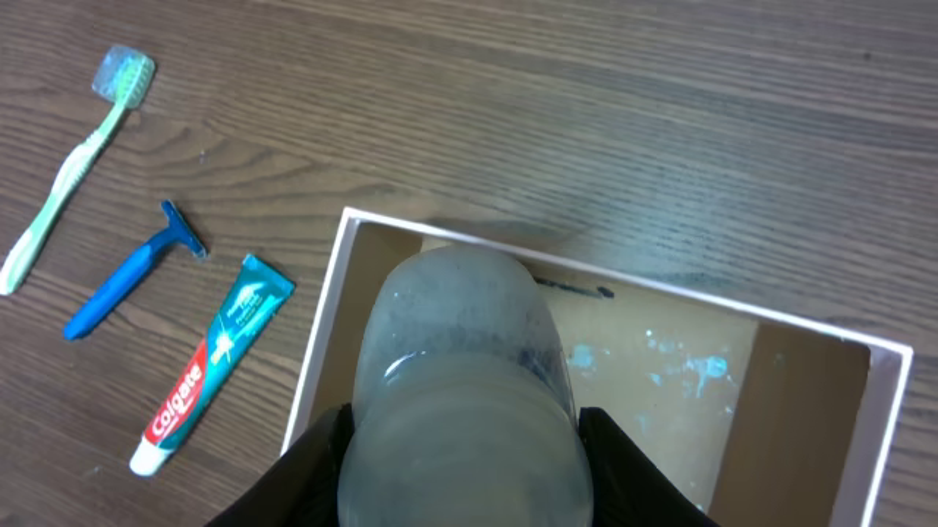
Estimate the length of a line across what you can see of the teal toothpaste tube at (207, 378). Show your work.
True size ≈ 14.4 cm
Edges: (153, 473), (272, 268)
Size in pixels = √((272 − 153)² + (473 − 268)²) = 237 px
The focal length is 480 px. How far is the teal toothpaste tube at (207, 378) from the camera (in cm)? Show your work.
Depth = focal length × true size ÷ size in pixels = 480 × 14.4 ÷ 237 = 29.2 cm
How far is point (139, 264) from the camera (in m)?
0.29
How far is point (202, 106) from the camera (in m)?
0.31
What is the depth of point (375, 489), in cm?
6.9
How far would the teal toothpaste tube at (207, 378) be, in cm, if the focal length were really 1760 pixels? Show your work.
Depth = focal length × true size ÷ size in pixels = 1760 × 14.4 ÷ 237 = 106.9 cm
